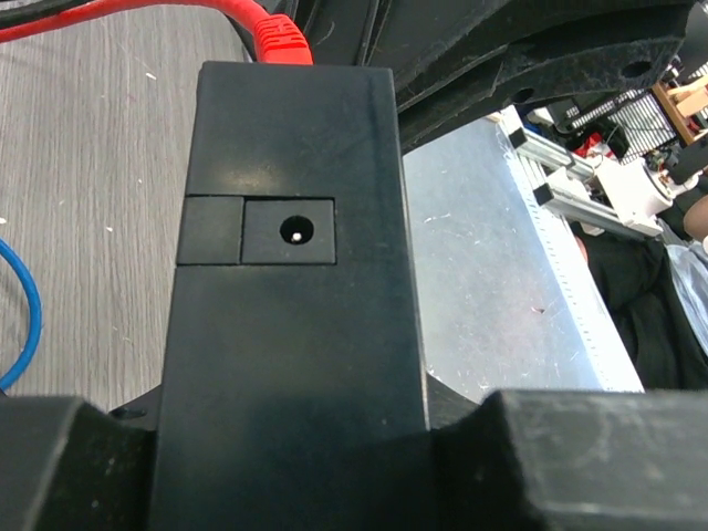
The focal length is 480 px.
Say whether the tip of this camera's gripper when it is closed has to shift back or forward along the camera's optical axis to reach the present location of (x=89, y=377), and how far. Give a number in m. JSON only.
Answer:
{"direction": "forward", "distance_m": 0.111}

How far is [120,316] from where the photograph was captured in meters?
0.285

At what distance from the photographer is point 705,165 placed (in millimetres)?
956

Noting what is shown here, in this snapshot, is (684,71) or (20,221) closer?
(20,221)

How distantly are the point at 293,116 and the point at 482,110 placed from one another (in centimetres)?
10.0

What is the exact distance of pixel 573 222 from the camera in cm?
91.8

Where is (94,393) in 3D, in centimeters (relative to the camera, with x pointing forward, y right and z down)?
(25.8, -14.7, 7.2)

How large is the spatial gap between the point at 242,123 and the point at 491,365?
0.489 meters

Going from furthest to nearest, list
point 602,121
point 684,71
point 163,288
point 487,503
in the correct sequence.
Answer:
point 602,121, point 684,71, point 163,288, point 487,503

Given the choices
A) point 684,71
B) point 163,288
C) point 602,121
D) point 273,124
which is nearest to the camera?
point 273,124

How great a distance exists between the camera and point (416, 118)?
13.8cm

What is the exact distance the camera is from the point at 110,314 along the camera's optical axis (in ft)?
0.926

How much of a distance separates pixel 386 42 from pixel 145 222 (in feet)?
0.835

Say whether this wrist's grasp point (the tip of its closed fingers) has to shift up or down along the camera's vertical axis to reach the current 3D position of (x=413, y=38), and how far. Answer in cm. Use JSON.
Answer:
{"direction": "up", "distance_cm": 7.7}

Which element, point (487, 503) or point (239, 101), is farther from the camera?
point (239, 101)

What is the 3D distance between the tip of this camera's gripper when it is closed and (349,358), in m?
0.100

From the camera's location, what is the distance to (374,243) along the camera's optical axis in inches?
2.21

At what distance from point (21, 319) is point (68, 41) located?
23.0cm

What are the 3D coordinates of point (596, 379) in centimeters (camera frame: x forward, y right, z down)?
(64.6, 31.4, 14.9)

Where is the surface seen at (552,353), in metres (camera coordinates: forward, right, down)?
(0.601, 0.240, 0.107)

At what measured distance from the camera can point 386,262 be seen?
5.5 cm

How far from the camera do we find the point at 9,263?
9.54 inches

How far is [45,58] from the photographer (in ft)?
1.086

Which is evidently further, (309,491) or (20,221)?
(20,221)

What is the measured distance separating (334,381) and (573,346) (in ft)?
2.187

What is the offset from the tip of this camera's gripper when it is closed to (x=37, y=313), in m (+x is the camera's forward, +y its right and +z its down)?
(0.094, -0.155, 0.007)

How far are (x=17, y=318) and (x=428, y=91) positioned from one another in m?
0.250
